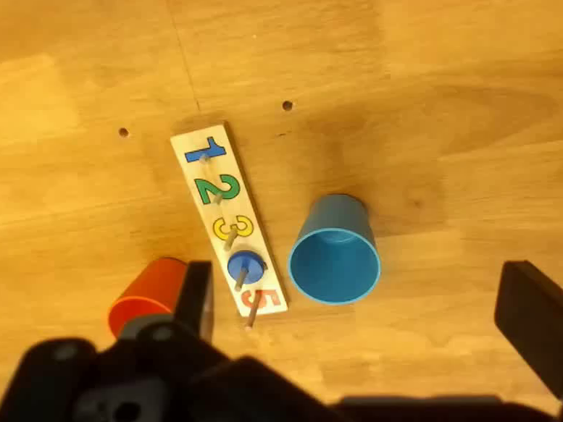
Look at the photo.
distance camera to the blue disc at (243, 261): 53.4 centimetres
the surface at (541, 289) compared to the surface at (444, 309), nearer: The surface at (541, 289)
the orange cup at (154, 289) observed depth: 50.7 centimetres
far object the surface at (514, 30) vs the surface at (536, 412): The surface at (514, 30)
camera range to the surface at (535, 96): 43.4 centimetres
